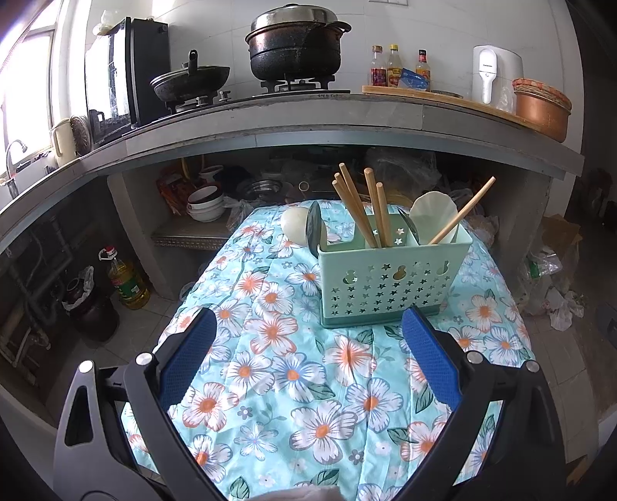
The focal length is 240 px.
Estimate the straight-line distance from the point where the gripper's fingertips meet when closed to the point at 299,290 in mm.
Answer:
232

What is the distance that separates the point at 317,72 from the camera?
0.53m

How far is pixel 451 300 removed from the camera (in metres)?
0.33

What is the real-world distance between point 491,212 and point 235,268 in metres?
0.84

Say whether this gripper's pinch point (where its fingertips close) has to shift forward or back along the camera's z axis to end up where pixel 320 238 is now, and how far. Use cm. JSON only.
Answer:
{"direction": "forward", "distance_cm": 13.7}

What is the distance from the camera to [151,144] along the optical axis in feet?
1.66

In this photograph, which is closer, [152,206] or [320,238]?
[320,238]

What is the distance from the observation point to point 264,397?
227 mm

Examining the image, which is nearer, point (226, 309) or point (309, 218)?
point (309, 218)

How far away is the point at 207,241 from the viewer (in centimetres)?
78.7

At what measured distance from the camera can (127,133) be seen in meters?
0.52

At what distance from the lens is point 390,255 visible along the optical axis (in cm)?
23.7

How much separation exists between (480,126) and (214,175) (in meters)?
1.04

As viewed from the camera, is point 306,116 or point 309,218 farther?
point 306,116

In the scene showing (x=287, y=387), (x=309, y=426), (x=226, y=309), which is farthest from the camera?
(x=226, y=309)

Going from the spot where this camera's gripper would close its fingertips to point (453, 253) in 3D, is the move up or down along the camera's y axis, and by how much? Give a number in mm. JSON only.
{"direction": "up", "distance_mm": 26}

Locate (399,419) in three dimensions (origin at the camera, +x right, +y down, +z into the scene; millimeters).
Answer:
(99, 193, 196)

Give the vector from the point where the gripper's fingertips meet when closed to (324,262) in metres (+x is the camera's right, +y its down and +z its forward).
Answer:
(0.015, -0.017, 0.110)

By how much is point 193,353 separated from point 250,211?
0.70m

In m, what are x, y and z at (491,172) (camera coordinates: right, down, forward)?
(0.659, -0.266, 0.646)

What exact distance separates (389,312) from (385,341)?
0.139ft

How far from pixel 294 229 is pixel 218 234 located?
59.5 centimetres

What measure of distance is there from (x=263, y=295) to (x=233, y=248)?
0.18 metres

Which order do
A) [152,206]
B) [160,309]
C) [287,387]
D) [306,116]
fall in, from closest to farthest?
[287,387], [306,116], [152,206], [160,309]

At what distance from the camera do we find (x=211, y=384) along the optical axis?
23.7cm

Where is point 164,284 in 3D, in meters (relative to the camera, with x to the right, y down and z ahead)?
(-0.677, 0.185, 0.945)

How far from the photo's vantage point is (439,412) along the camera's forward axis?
7.54 inches
